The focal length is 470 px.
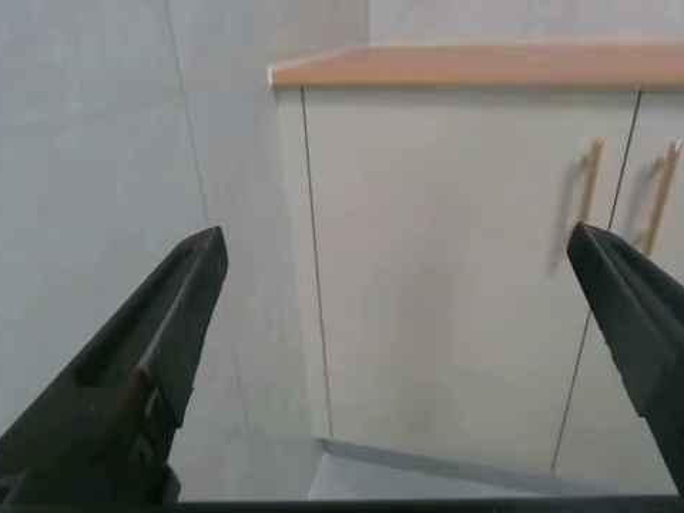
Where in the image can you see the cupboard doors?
(510, 271)

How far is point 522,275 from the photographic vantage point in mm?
611

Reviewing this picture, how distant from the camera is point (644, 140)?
49.7 cm

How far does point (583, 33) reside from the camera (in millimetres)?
770

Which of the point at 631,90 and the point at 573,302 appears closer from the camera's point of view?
the point at 631,90

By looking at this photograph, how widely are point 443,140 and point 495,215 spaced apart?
4.71 inches

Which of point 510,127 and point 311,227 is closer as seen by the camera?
point 510,127

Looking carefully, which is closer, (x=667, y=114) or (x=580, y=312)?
(x=667, y=114)

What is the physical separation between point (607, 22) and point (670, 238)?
44.1cm

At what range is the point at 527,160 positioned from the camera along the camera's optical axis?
1.776 ft

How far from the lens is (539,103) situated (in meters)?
0.510

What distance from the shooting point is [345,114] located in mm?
574

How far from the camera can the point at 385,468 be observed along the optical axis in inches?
36.12

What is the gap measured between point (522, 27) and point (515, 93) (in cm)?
37.6

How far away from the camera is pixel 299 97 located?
58.0 cm

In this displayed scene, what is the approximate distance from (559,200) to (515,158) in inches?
3.04

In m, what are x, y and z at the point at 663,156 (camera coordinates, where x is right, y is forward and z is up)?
(0.367, 0.498, 0.115)

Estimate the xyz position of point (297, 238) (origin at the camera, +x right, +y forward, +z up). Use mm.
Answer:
(-67, 678, 25)
